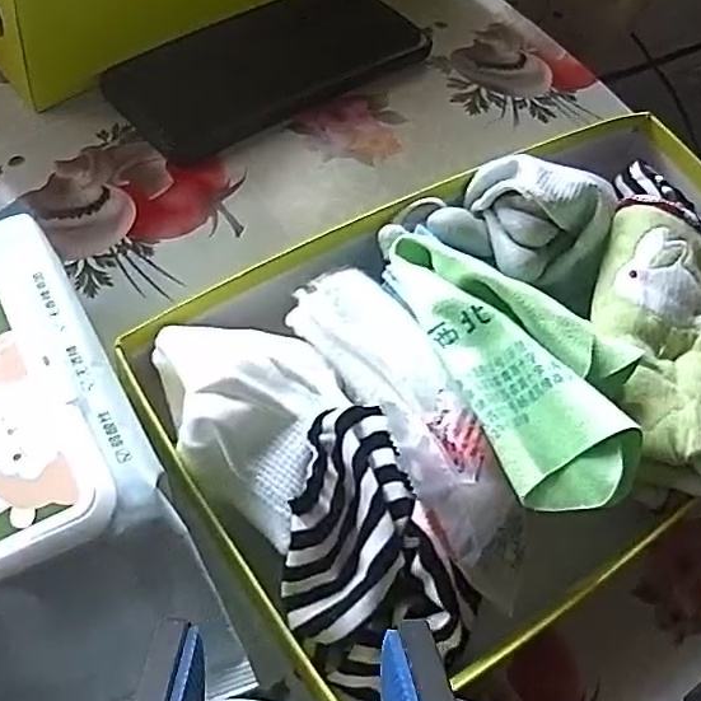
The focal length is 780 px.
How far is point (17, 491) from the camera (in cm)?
19.9
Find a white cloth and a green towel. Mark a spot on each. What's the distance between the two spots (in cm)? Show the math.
White cloth: at (228, 406), depth ≈ 22.8 cm
Green towel: at (527, 393), depth ≈ 22.2 cm
Gap across the image ≈ 8.8 cm
Depth gap = 22.8 - 22.2 = 0.6 cm
Straight-line distance = √(gap across the image² + depth gap²) = √(8.8² + 0.6²) = 8.8 cm
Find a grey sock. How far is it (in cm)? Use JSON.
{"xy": [533, 215], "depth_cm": 27.3}
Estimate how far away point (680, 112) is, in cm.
61.0
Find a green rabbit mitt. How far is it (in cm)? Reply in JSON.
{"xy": [667, 342], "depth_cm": 26.0}
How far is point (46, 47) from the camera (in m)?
0.32
